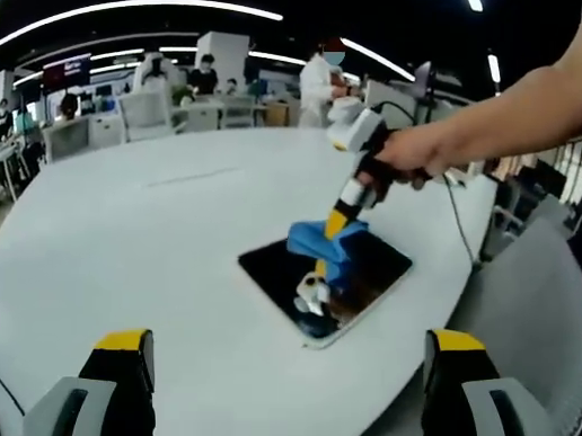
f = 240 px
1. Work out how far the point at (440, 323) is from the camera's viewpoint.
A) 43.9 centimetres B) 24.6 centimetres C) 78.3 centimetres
B
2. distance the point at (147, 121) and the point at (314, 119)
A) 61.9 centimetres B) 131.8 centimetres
B
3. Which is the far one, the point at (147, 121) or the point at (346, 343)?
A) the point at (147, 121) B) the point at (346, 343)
A
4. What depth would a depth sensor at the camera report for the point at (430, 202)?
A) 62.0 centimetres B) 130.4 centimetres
A
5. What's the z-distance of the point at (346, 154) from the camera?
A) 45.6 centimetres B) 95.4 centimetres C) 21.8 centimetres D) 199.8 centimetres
B
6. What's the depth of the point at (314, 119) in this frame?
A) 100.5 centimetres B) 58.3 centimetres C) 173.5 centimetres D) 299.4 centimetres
C
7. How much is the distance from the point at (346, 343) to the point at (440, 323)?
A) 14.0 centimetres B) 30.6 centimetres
A
